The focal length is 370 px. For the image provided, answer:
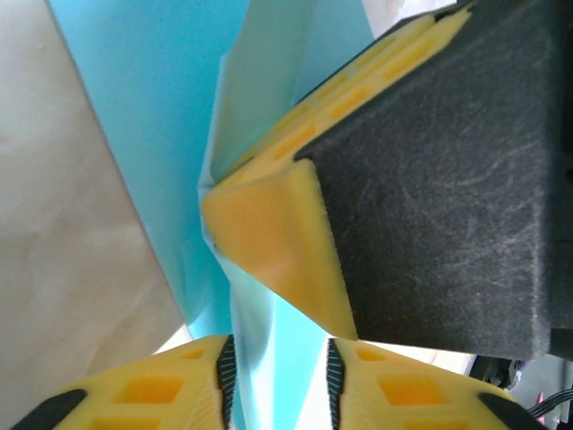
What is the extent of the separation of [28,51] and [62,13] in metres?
0.011

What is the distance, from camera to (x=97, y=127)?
0.081m

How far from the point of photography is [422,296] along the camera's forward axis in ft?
0.201

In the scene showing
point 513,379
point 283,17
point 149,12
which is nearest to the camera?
point 149,12

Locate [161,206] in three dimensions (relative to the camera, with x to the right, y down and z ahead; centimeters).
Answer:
(-3.2, -0.2, 9.4)

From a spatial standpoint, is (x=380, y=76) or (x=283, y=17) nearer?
(x=380, y=76)

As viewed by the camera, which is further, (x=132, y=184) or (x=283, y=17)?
(x=283, y=17)

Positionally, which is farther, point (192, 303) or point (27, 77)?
point (192, 303)

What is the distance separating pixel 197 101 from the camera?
0.320ft

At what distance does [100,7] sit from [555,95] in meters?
0.086

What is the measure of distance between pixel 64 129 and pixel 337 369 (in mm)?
78

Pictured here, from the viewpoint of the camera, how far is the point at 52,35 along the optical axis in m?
0.073

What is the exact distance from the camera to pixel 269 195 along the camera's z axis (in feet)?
0.202

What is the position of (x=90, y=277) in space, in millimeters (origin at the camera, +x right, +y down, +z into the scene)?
(-46, 14, 84)

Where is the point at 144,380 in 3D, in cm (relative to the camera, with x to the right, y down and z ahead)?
(-2.7, 3.2, 6.9)

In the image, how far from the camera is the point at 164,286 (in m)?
0.098

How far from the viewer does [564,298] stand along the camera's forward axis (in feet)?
0.213

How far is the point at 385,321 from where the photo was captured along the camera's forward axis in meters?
0.065

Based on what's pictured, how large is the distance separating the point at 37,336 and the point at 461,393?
86 mm

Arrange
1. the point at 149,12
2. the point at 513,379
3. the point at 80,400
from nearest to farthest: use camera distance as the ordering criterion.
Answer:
the point at 80,400 < the point at 149,12 < the point at 513,379

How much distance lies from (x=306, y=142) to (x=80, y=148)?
0.050 meters

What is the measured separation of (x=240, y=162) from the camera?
89mm

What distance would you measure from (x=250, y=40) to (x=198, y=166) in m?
0.041
